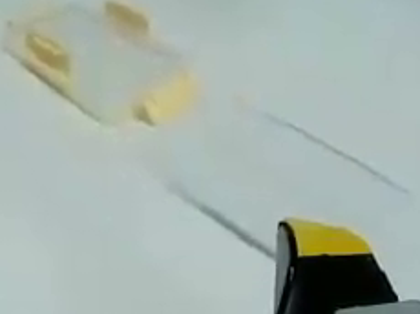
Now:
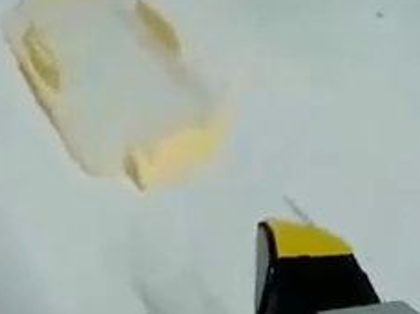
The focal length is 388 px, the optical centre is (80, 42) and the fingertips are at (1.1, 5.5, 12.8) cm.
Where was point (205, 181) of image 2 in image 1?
[200, 112]
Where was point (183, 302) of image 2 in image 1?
[212, 189]
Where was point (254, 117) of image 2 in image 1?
[224, 65]
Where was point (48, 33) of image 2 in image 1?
[47, 33]
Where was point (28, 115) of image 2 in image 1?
[42, 98]
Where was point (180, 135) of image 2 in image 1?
[172, 85]
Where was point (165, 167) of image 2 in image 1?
[167, 108]
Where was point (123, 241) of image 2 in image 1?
[148, 161]
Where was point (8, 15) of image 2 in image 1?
[3, 32]
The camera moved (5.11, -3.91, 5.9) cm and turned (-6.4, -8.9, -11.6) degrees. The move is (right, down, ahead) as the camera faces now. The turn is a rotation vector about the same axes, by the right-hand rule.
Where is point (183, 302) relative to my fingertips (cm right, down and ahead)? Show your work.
Same point in image 1: (212, 189)
Lens distortion: too large to triangulate
Estimated depth ≈ 15.5 cm
Right of the camera ≈ 5.1 cm
Down from the camera ≈ 12.8 cm
Offset = (right, down, depth) − fingertips = (5.1, 12.8, 15.5) − (1.1, 5.5, 12.8) = (4.0, 7.3, 2.7) cm
Between the fingers? no
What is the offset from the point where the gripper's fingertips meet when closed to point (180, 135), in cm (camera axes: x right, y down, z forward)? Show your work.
Same point in image 1: (172, 85)
Lens distortion: small
Without the rotation = (172, 85) rotated by (6.4, 8.9, 11.6) degrees = (230, 67)
Shift in y = 67 − 135 = -68 px
Pixels from centre = 67 − 42 = 25 px
Depth = (focal length × move down − pixels from centre × move ahead) ÷ shift = (388 × (-3.91) − 25 × 5.9) ÷ (-68) = (-1517.08 − 147.5) ÷ (-68) = -1664.58 ÷ (-68) = 24.5 cm
Right of the camera ≈ 6.6 cm
Down from the camera ≈ 6.2 cm
Offset = (right, down, depth) − fingertips = (6.6, 6.2, 24.5) − (1.1, 5.5, 12.8) = (5.5, 0.7, 11.7) cm
Between the fingers? no
